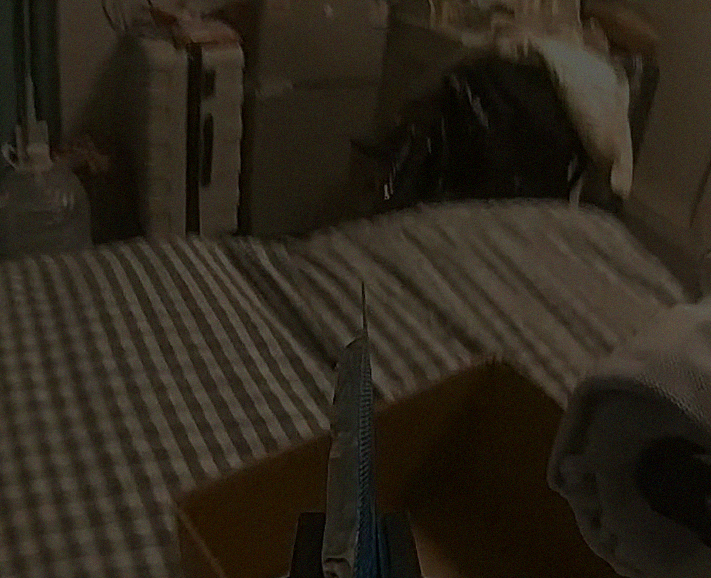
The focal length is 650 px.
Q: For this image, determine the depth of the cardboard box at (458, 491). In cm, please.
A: 43 centimeters or so.
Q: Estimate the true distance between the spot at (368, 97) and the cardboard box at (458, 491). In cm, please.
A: Around 170 centimeters, point to point.
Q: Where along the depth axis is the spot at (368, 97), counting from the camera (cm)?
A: 196 centimeters, roughly.
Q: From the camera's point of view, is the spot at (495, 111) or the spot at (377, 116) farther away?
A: The more distant is the spot at (377, 116).
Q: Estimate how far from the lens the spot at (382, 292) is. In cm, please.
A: I'd estimate 60 centimeters.
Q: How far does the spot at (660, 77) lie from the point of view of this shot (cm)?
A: Estimated at 243 centimeters.
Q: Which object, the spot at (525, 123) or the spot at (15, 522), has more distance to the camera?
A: The spot at (525, 123) lies farther out.
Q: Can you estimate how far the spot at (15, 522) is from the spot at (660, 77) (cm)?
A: Close to 276 centimeters.
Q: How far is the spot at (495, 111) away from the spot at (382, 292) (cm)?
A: It comes to 81 centimeters.
